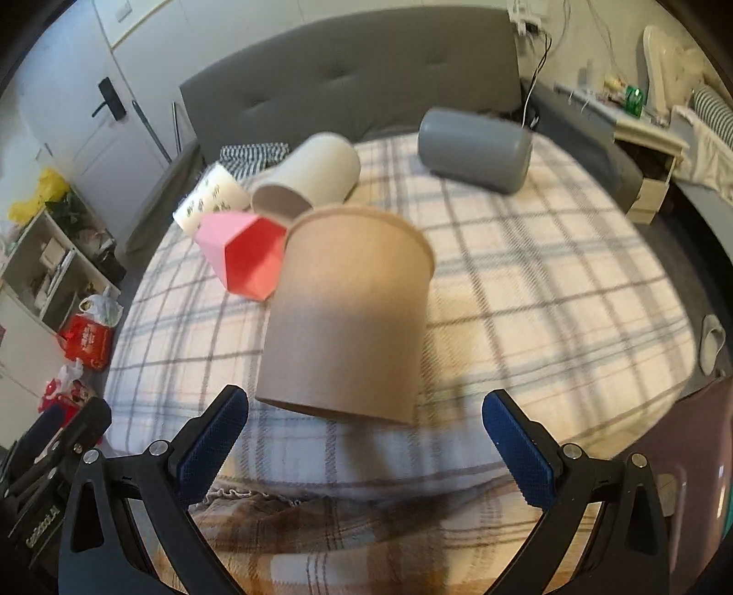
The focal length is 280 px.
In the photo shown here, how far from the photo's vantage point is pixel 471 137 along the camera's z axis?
0.205m

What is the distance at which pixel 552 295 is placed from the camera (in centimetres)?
16.7

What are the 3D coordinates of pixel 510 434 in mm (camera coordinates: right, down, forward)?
(49, 43, 81)

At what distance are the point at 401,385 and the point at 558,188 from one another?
26.9 cm

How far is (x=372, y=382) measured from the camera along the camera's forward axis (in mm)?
103

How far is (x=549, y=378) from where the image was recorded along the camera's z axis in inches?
5.41

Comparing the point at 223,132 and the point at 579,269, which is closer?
the point at 579,269

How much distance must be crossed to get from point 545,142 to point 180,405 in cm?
50.9

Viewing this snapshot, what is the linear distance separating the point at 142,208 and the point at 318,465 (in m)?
0.945

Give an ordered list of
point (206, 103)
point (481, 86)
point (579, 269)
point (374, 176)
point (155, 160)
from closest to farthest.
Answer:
point (579, 269), point (374, 176), point (481, 86), point (206, 103), point (155, 160)

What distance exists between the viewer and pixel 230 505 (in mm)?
154

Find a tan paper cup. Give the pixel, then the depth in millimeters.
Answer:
[348,311], 108 millimeters

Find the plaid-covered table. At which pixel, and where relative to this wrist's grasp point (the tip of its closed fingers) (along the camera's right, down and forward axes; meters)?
(527, 297), offset (0.109, -0.043, 0.041)

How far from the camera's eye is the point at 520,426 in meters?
0.076

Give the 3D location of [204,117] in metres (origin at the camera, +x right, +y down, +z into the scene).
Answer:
(-0.579, -0.680, 0.714)

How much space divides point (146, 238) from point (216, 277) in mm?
664

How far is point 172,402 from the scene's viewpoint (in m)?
0.181

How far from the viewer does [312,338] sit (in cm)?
10.7

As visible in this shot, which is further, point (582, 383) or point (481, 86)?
point (481, 86)
